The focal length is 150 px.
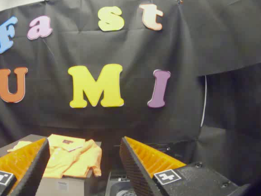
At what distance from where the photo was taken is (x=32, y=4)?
2.318 feet

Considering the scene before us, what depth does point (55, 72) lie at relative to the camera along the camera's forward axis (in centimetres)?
80.8

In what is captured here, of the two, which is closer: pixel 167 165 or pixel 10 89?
pixel 167 165

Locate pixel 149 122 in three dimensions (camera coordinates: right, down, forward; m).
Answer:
(0.132, 0.182, 0.941)

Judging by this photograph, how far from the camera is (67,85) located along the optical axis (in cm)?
83.5

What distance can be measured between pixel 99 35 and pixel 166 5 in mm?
595

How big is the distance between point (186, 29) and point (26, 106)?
1.292 meters

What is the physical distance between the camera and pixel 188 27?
33.98 inches

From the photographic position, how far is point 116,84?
0.867 m

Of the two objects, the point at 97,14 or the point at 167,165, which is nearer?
the point at 167,165

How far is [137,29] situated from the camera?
0.837m

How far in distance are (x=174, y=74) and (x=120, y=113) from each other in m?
0.447

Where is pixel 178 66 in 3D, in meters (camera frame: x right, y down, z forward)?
(0.333, -0.223, 0.907)

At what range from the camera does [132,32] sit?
83.9cm

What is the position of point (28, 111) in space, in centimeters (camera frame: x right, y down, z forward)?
(-69.8, 13.3, 82.6)

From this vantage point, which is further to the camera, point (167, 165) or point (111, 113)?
point (111, 113)

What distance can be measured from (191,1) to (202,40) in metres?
0.343

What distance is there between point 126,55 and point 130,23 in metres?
0.259

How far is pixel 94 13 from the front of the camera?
791mm

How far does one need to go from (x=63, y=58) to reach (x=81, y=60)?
120mm

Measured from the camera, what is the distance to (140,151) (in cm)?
11.8
